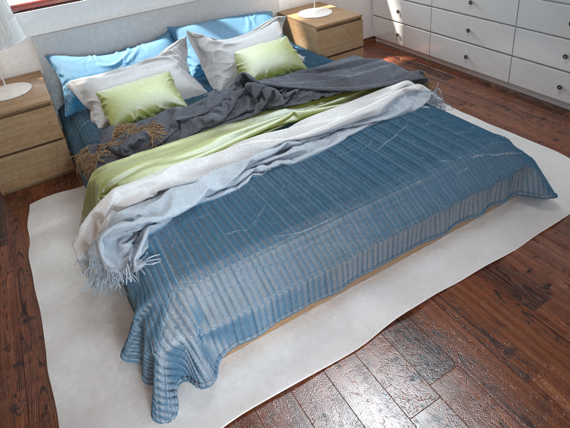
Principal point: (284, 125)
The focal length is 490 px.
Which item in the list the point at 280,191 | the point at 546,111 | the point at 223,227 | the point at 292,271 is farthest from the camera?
the point at 546,111

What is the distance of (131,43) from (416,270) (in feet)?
8.36

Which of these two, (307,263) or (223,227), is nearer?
(307,263)

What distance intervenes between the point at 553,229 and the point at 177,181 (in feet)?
5.72

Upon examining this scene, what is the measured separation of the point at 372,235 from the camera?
1989 millimetres

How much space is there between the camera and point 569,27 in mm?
2988

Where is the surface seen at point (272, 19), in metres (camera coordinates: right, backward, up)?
(-0.09, -3.68, 0.81)

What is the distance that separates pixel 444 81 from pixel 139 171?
2.50 m

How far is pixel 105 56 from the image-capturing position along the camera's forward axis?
3.32 metres

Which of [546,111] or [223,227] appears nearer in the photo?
[223,227]

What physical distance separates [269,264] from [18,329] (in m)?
1.11

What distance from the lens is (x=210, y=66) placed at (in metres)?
3.35

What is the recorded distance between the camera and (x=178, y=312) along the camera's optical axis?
1687 millimetres

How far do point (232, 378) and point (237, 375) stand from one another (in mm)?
18

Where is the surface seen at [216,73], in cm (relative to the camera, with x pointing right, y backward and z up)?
(-46, -329, 36)

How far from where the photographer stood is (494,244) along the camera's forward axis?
2.17m

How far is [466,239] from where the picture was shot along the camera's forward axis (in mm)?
2202

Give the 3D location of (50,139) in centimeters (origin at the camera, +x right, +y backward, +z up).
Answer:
(-141, -292, -8)

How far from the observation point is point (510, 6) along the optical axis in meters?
3.30

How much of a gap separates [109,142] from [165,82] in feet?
1.83

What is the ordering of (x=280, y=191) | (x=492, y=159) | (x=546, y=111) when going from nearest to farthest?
(x=280, y=191), (x=492, y=159), (x=546, y=111)

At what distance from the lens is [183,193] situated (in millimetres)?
2089

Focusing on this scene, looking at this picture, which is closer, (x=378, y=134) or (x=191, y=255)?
(x=191, y=255)
